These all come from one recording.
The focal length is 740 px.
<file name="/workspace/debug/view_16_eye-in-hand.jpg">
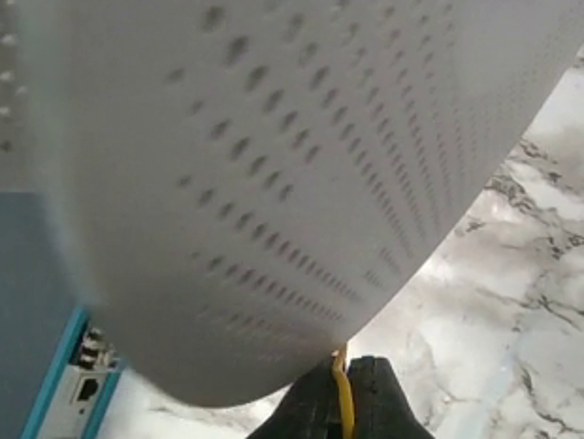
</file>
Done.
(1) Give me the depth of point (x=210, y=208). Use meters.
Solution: approximately 0.064 m
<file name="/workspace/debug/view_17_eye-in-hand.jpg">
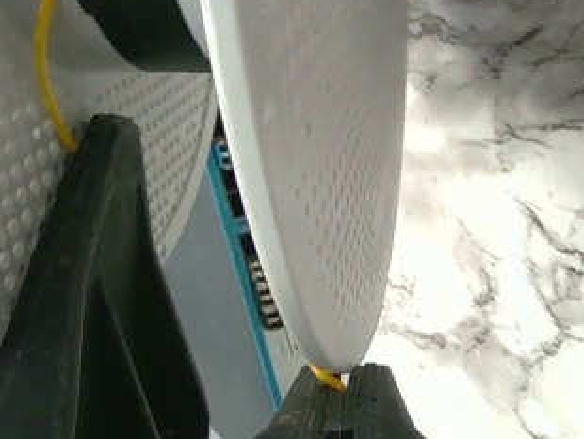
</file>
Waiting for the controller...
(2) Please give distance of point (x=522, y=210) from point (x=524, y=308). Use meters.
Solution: approximately 0.040 m
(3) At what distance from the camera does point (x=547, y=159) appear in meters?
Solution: approximately 0.224 m
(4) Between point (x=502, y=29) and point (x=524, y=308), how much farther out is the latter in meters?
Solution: approximately 0.034 m
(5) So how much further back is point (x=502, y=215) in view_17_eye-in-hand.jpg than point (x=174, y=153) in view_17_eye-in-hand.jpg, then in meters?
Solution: approximately 0.037 m
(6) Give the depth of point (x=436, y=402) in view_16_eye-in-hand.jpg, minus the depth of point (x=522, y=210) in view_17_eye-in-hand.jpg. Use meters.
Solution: 0.042 m
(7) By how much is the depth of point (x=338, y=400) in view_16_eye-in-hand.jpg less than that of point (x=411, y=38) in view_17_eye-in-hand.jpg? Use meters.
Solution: 0.153 m
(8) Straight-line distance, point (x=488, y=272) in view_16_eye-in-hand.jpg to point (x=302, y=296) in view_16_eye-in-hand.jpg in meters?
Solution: approximately 0.197 m
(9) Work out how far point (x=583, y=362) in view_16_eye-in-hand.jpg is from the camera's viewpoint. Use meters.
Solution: approximately 0.254 m
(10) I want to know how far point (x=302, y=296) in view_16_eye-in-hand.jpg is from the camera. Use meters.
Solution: approximately 0.100 m
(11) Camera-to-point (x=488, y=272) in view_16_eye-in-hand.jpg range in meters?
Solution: approximately 0.281 m
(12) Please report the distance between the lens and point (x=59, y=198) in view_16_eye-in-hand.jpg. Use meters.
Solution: approximately 0.050 m
